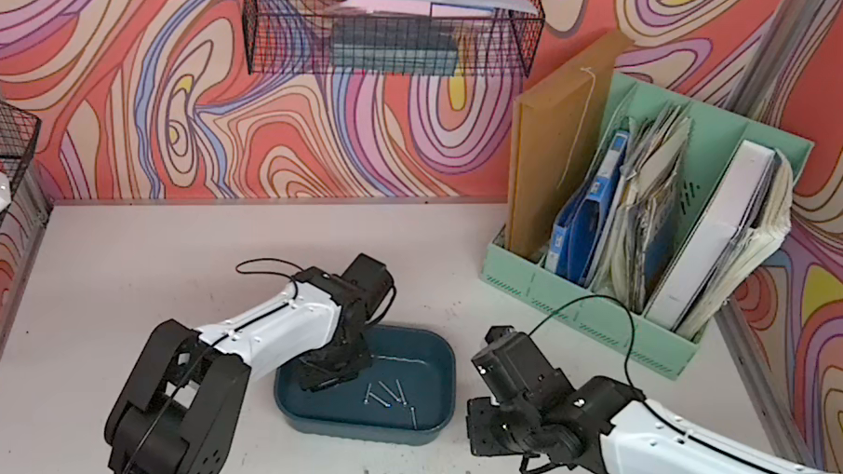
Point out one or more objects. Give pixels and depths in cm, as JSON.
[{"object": "green file organizer box", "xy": [646, 218], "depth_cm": 91.1}, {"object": "brown cardboard folder", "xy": [557, 118], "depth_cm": 88.9}, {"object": "blue folder", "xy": [576, 236], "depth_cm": 100.2}, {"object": "white binder", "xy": [741, 191], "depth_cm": 87.3}, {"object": "stack of papers in organizer", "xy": [655, 139], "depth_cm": 94.8}]
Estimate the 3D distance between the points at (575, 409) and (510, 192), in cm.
43.2
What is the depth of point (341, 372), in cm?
89.3
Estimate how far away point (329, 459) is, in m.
0.931
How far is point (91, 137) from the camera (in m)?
1.153
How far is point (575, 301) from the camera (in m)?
0.776
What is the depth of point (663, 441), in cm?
55.2
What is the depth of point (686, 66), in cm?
106.6
